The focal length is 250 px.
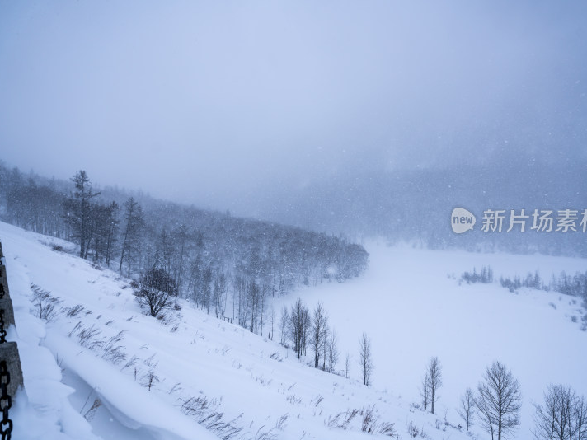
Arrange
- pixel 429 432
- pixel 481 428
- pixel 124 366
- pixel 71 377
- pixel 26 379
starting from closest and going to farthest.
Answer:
1. pixel 26 379
2. pixel 71 377
3. pixel 124 366
4. pixel 429 432
5. pixel 481 428

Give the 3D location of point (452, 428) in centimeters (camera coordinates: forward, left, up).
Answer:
(1684, -1124, -1480)

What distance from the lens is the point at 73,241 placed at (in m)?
47.2

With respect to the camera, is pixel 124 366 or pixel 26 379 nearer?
pixel 26 379

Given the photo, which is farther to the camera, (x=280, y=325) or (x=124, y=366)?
(x=280, y=325)

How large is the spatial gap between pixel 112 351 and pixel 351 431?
552cm

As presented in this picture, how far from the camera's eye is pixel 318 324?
29.1 m

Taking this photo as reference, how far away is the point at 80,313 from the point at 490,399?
35133 millimetres

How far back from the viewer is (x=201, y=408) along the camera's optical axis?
14.0 feet

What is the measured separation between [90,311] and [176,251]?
55.2 meters

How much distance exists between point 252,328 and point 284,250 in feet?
113

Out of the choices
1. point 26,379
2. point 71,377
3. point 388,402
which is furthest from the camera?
point 388,402

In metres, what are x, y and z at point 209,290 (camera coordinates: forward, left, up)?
(52.30, 17.41, -15.00)

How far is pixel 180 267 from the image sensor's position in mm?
54958

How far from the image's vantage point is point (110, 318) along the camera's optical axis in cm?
833

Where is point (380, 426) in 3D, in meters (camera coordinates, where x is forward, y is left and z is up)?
(7.81, -2.82, -6.71)

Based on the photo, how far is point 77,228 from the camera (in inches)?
1403

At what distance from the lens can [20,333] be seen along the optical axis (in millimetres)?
3936

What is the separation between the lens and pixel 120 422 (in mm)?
2849

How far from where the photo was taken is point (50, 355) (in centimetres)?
336

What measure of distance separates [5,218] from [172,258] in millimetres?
42719

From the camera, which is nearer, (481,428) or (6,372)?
(6,372)

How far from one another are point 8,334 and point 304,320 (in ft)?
107
